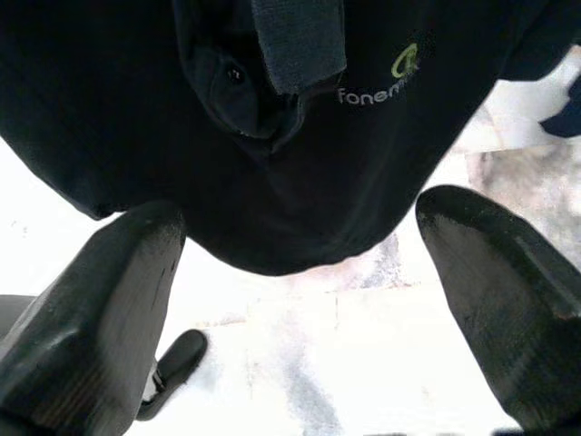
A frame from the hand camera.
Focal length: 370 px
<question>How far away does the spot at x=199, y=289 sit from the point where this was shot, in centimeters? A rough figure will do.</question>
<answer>The camera is 77 cm from the spot at x=199, y=289.</answer>
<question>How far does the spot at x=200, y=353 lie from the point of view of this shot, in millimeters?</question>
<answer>Somewhere near 731 mm.</answer>
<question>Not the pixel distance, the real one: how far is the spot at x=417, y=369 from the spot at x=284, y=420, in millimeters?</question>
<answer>Looks like 254 mm.</answer>
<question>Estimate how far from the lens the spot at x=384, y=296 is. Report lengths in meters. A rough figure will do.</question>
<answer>About 0.72 m.</answer>
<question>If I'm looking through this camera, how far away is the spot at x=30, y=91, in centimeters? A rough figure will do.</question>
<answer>I'd estimate 17 cm.</answer>
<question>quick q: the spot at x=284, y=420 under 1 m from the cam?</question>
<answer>yes</answer>
